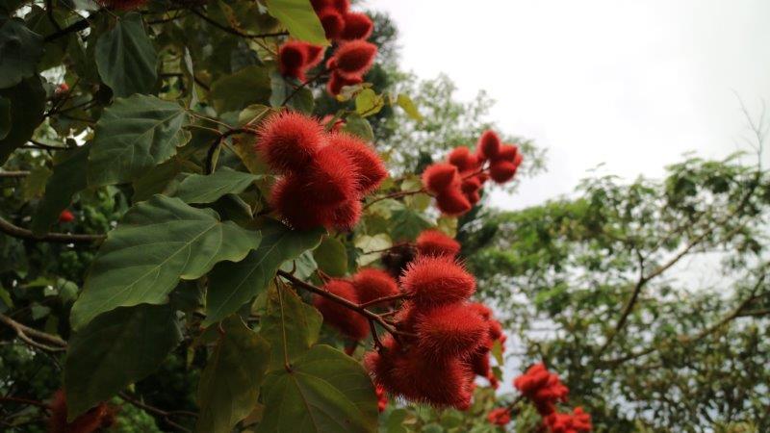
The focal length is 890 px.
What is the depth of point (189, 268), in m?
0.436
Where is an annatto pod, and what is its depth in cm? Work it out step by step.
Location: (342, 312)
Opposite edges: (326, 282), (360, 339)
Size in pixels = √((360 - 326)² + (339 - 282)²) = 66 px
Actual size ≈ 4.8 cm
Distance from the camera = focal length × actual size / size in pixels = 890 × 4.8 / 66 = 64.7 cm
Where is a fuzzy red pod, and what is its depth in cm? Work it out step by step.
Location: (437, 281)
Opposite edges: (400, 279), (474, 284)
Size in pixels = √((474 - 400)² + (284 - 279)²) = 74 px
Actual size ≈ 4.3 cm
Distance from the camera = focal length × actual size / size in pixels = 890 × 4.3 / 74 = 51.7 cm
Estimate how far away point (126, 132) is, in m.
0.532
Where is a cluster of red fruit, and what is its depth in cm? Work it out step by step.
Location: (318, 171)
Opposite edges: (262, 124), (360, 208)
Size in pixels = √((360 - 262)² + (208 - 124)²) = 129 px
Actual size ≈ 7.2 cm
Distance from the camera = focal length × actual size / size in pixels = 890 × 7.2 / 129 = 49.7 cm
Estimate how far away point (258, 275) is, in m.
0.450
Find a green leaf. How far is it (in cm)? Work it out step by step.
Location: (157, 255)
Opposite edges: (72, 307), (232, 222)
Size in pixels = √((232 - 72)² + (307 - 222)²) = 181 px
Actual size ≈ 8.9 cm
Distance from the camera = focal length × actual size / size in pixels = 890 × 8.9 / 181 = 43.8 cm
